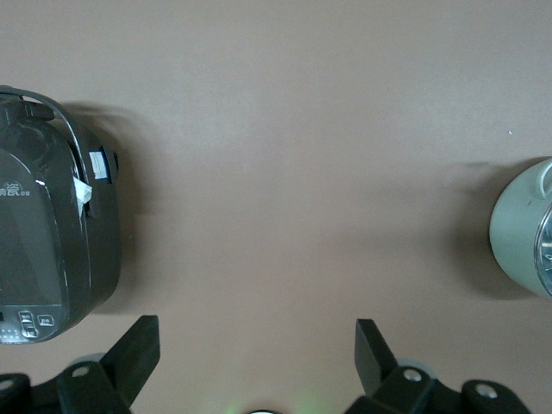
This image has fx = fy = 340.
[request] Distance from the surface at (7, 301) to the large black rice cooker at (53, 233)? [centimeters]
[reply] 13.3 centimetres
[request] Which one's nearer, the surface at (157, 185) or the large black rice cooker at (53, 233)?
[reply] the large black rice cooker at (53, 233)
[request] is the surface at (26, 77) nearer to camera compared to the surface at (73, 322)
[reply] no
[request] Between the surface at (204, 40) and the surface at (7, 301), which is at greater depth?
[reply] the surface at (204, 40)
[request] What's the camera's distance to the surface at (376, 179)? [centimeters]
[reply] 61.3 centimetres
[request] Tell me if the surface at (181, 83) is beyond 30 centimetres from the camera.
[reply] yes
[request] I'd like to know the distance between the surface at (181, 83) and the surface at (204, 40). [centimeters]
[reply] 8.6 centimetres
